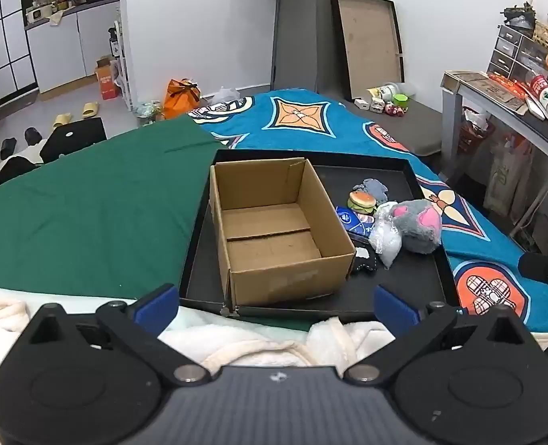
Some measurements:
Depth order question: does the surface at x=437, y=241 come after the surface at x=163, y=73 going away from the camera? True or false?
False.

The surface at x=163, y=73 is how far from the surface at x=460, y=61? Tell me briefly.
About 145.9 centimetres.

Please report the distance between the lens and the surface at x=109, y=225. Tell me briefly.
Approximately 48.4 centimetres.

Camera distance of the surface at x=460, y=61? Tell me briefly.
80.1 centimetres from the camera.

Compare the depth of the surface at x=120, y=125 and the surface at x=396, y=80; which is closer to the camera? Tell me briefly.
It looks like the surface at x=396, y=80 is nearer.

